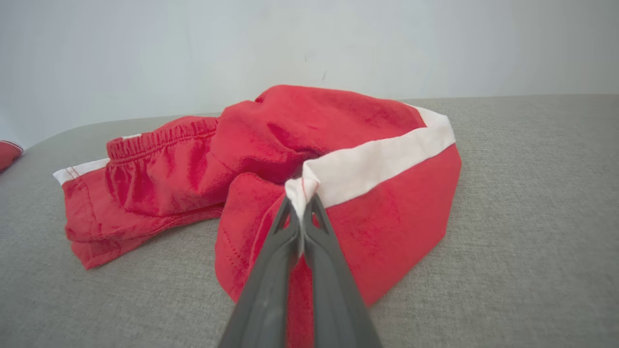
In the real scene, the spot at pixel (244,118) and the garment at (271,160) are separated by 3.4 cm, point to point.
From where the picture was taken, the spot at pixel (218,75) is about 53.5 cm away.
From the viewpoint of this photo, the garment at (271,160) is 13.6 cm away.
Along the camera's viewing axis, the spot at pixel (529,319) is 10.2 cm out.
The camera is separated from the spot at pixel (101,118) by 67.5 cm.
